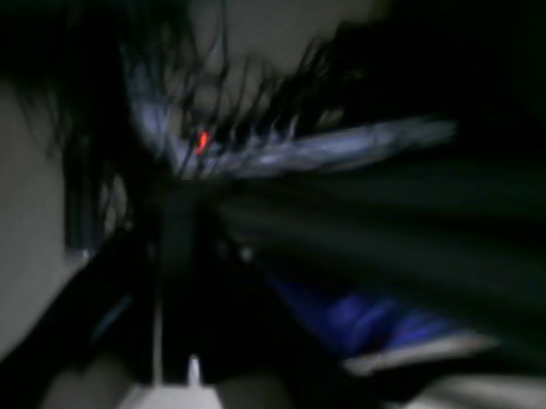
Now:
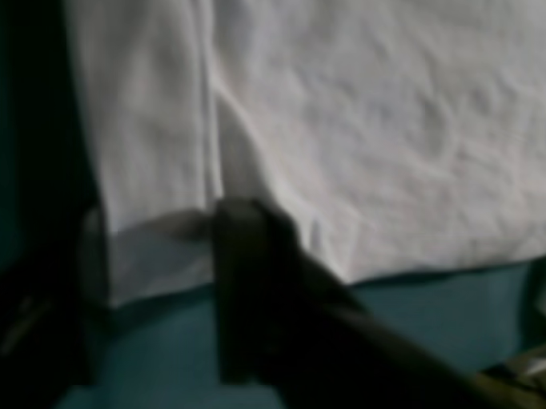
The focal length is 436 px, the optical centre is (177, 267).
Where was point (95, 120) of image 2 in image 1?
out of view
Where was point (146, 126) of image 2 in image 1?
out of view
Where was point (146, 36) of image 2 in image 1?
out of view
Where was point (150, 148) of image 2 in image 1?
out of view
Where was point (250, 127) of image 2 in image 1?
out of view
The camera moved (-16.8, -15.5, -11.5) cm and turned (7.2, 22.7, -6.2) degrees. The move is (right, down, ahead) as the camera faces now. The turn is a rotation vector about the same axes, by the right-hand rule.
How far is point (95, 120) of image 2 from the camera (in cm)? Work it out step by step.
In image 1: out of view, so can't triangulate
Depth by eye ~ 10.3 cm
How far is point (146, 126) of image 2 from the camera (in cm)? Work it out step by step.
In image 1: out of view, so can't triangulate
Depth by eye ~ 10.6 cm
